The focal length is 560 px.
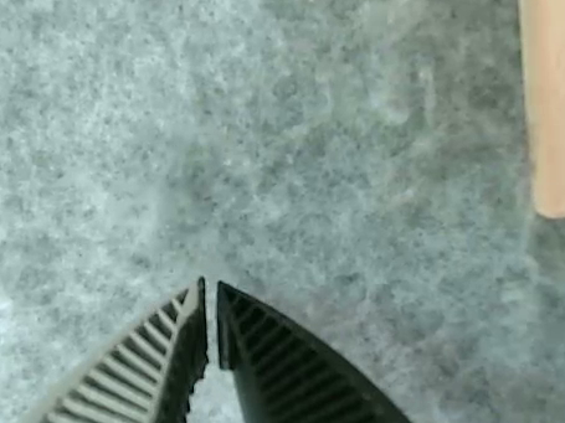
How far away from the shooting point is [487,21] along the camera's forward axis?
117 mm

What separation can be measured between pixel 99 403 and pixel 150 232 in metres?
0.05

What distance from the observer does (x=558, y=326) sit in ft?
0.43

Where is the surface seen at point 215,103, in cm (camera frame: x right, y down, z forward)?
(-1.4, -2.3, 12.1)

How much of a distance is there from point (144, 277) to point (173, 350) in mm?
35

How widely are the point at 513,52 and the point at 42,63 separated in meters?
0.10

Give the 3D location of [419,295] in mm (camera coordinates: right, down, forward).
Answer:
(31, 19, 131)

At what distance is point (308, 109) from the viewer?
0.12 metres

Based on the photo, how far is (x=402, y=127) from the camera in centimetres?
12.2

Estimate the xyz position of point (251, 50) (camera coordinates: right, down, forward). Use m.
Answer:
(-0.007, -0.034, 0.119)

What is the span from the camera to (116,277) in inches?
5.16

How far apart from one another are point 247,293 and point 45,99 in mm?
62

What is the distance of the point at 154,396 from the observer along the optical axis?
0.290 ft

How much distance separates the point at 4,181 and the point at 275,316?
6.9cm

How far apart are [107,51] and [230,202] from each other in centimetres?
4.1

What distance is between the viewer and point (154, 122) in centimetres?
12.2

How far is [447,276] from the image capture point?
0.13m

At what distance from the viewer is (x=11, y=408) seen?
0.458 feet
